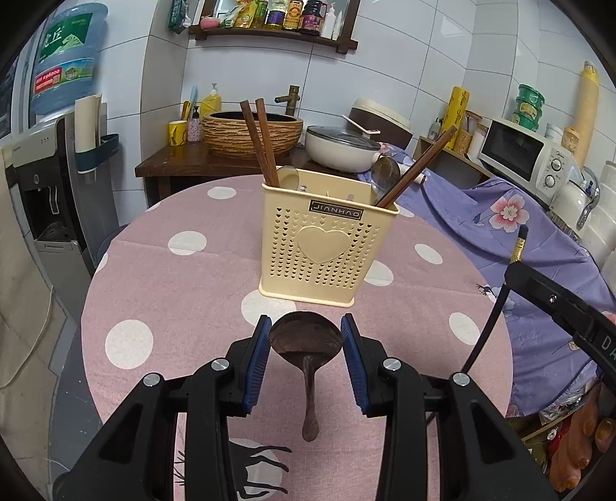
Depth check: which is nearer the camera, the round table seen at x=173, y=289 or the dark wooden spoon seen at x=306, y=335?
the dark wooden spoon

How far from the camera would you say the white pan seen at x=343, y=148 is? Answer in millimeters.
around 716 mm

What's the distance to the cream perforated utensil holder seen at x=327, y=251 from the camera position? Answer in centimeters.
around 26.4 cm

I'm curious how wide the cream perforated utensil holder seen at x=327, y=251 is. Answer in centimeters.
around 13.1 cm

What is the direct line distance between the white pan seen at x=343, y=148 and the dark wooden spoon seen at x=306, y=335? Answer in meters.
around 0.729 m

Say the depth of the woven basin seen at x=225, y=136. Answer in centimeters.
around 66.2 cm

